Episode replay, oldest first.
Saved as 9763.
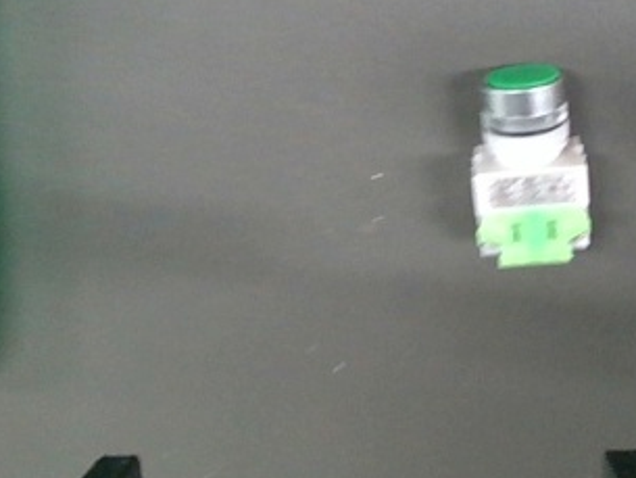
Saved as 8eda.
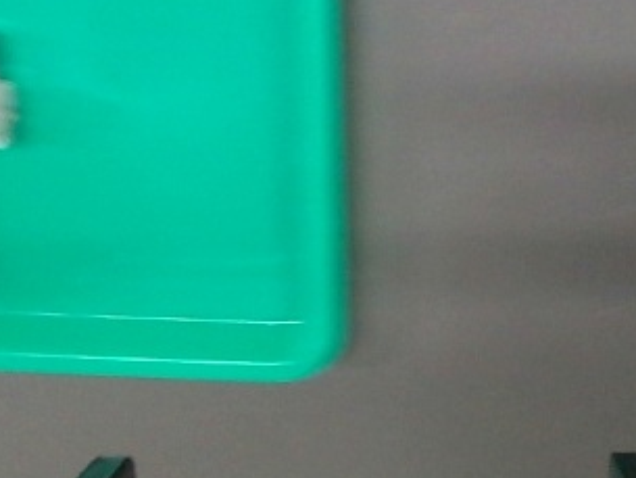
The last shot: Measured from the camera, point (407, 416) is 52.3 centimeters away.
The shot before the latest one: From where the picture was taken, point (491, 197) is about 26.1 centimeters away.
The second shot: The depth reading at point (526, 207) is 45.2 centimeters.
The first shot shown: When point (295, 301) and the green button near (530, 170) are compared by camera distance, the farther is point (295, 301).
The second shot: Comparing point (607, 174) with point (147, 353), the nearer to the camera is point (607, 174).
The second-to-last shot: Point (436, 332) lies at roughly 31.8 centimeters from the camera.
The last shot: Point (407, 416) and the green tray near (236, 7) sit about 27.3 centimeters from each other.
